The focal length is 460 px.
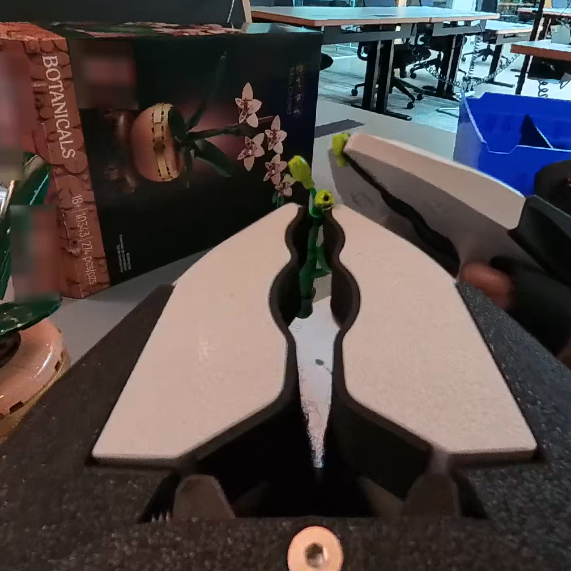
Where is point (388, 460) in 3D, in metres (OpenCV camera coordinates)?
(0.016, 0.026, 0.071)

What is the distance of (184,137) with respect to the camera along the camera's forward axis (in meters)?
0.367

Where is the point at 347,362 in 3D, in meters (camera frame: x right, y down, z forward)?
(0.011, 0.012, 0.079)

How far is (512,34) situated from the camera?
3.637m

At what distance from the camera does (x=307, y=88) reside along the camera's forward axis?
0.430 m

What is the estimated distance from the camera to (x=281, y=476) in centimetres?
23.9

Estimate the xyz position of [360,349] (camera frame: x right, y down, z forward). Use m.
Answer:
(0.014, 0.011, 0.081)

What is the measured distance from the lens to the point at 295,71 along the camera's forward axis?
0.410 meters

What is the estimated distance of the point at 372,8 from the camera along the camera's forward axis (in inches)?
126.32

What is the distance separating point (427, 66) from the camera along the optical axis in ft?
13.890

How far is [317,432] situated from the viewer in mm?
272

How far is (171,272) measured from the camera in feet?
1.341
